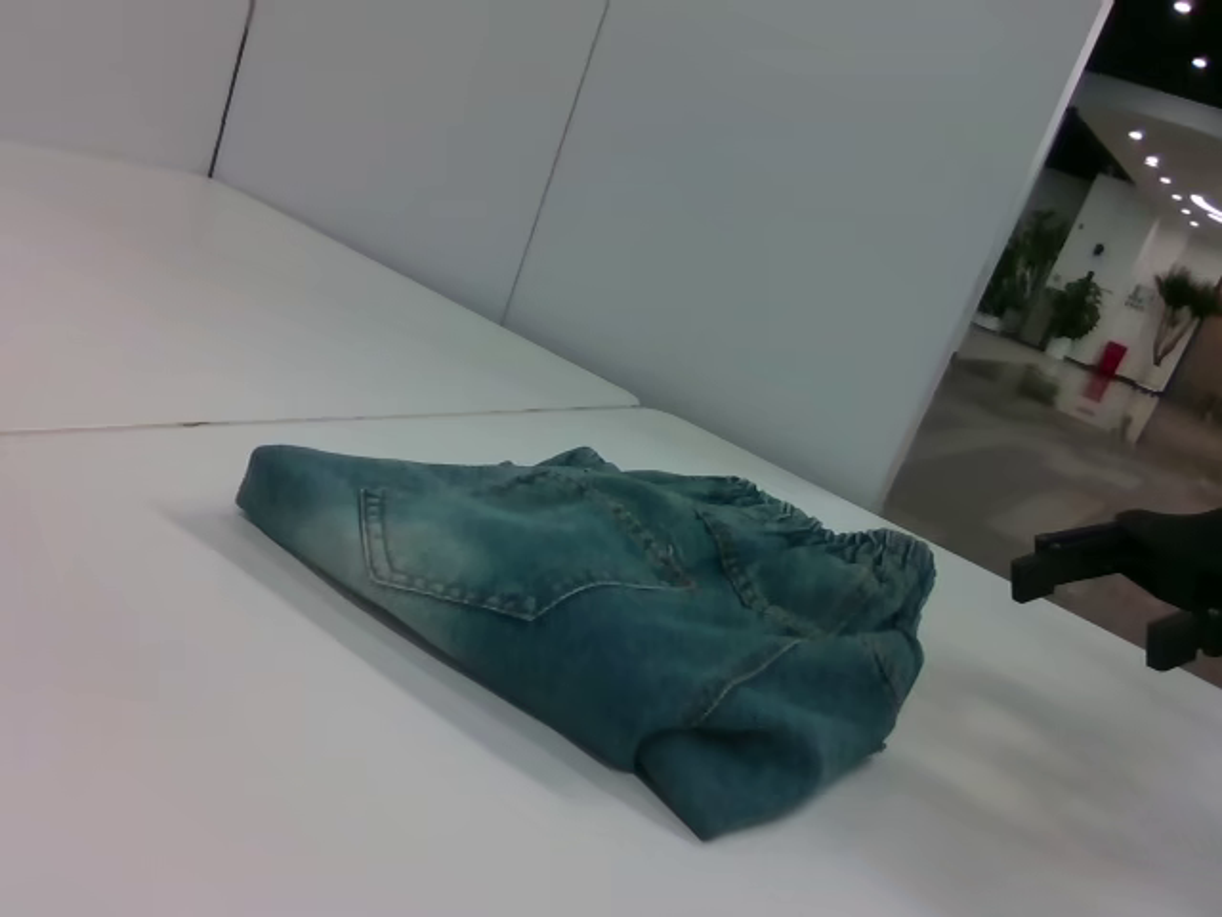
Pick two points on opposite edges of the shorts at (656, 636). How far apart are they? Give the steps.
Real span ≈ 29.4 cm
Edge pixels: (237, 495), (896, 717)
Span in pixels = √((896 − 237)² + (717 − 495)²) = 695 px
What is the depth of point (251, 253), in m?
0.996
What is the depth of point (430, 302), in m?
1.069
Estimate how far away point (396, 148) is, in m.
1.148
